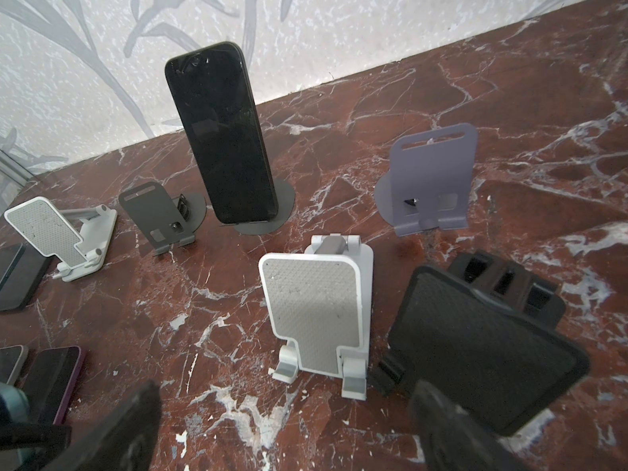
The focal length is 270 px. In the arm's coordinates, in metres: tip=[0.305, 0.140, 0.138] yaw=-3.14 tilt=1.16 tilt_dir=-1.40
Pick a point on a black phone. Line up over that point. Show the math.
Black phone: at (222, 132)
Where the gripper would land: (342, 428)
Error right in the image ≈ -0.059 m
Error up in the image ≈ 0.200 m
Image right, in the arm's axes = (cos(yaw), sin(yaw)) = (cos(-3.14), sin(-3.14)) = (-1.000, -0.002)
Image up, in the arm's axes = (-sin(yaw), cos(yaw)) = (0.002, -1.000)
Move = error right × image right + error up × image up = -0.059 × (-1.000, -0.002) + 0.200 × (0.002, -1.000) = (0.059, -0.200) m
New position = tip + move = (0.305, 0.140) + (0.059, -0.200) = (0.364, -0.060) m
Distance to move = √(0.059² + (-0.200)²) = 0.209 m
Already lined up (within 0.02 m)? 0.209 ≥ 0.02, so no
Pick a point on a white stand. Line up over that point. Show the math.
White stand: at (317, 314)
Where the gripper would land: (342, 428)
Error right in the image ≈ 0.001 m
Error up in the image ≈ 0.055 m
Image right, in the arm's axes = (cos(yaw), sin(yaw)) = (cos(-3.14), sin(-3.14)) = (-1.000, -0.002)
Image up, in the arm's axes = (-sin(yaw), cos(yaw)) = (0.002, -1.000)
Move = error right × image right + error up × image up = 0.001 × (-1.000, -0.002) + 0.055 × (0.002, -1.000) = (-0.001, -0.055) m
New position = tip + move = (0.305, 0.140) + (-0.001, -0.055) = (0.304, 0.085) m
Distance to move = √((-0.001)² + (-0.055)²) = 0.055 m
Already lined up (within 0.02 m)? 0.055 ≥ 0.02, so no
